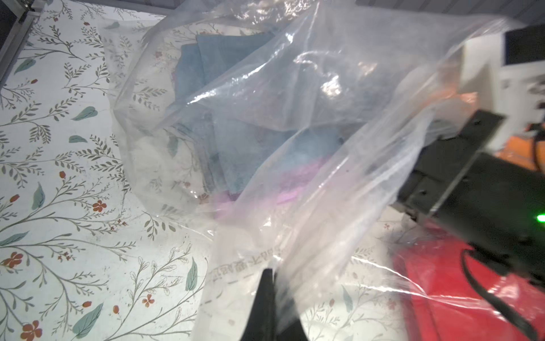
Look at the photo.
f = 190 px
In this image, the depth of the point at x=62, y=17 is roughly 323 millimetres.
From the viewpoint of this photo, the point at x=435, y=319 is 242 millimetres away.
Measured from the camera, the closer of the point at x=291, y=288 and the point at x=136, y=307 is the point at x=291, y=288.
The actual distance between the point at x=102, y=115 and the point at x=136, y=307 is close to 255 millimetres.
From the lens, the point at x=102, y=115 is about 286 millimetres away.
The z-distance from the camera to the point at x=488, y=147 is 112 millimetres.
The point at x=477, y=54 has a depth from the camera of 138 millimetres.
